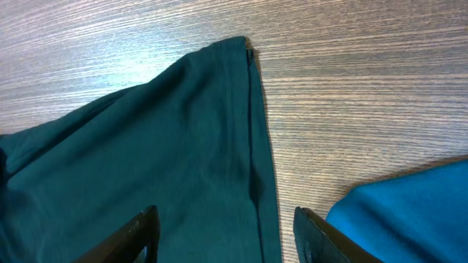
* **fingers to the cloth near <163, 146> forward along the approach axis:** 11.8 centimeters
* **the blue fabric near <400, 215> lateral offset relative to the gripper:** 10.5 centimeters to the right
* **end effector lateral offset to the cloth near <163, 146>:** 6.3 centimeters to the left
